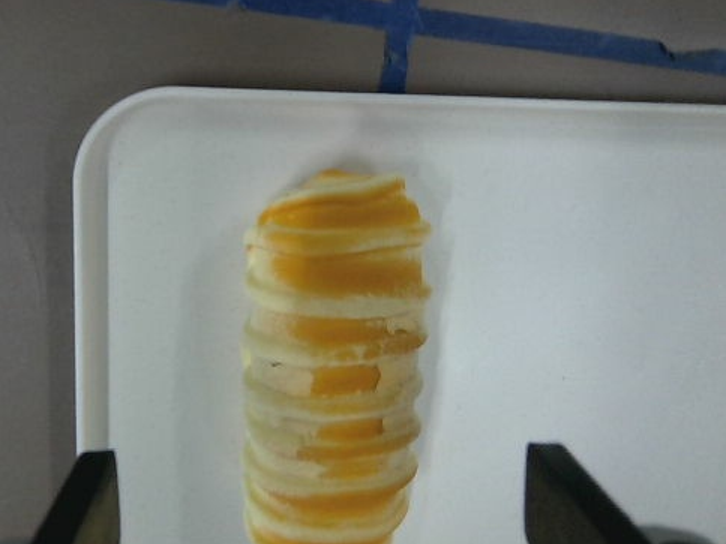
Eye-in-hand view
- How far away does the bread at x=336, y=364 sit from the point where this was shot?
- 229 mm
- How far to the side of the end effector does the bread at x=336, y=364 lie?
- Right by 11 mm
